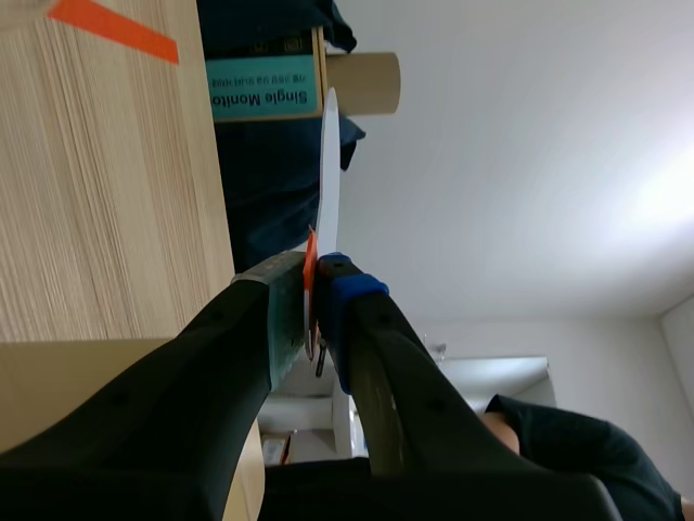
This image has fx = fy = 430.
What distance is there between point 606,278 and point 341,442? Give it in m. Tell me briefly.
Estimated: 1.47 m.
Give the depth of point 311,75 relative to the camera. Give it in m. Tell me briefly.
0.50 m, roughly.
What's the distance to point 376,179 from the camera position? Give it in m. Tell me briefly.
Somewhere near 1.36 m.
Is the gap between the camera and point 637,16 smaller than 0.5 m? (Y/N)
N
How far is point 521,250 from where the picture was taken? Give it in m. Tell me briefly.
Roughly 1.72 m from the viewpoint.
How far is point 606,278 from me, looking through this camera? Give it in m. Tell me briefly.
Roughly 1.92 m.
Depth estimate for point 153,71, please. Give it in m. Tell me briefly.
Close to 0.33 m.
